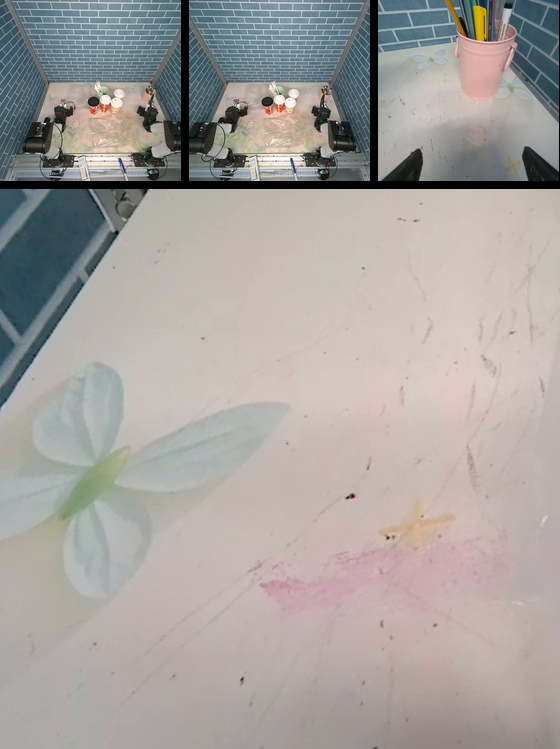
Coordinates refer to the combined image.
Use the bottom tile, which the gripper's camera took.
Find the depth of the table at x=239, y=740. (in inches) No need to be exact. About 8 in
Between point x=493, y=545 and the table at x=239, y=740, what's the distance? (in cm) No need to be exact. About 8 cm
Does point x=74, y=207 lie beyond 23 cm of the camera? Yes
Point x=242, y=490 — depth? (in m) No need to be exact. About 0.26 m
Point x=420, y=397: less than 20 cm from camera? No
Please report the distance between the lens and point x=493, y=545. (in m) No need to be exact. About 0.21 m
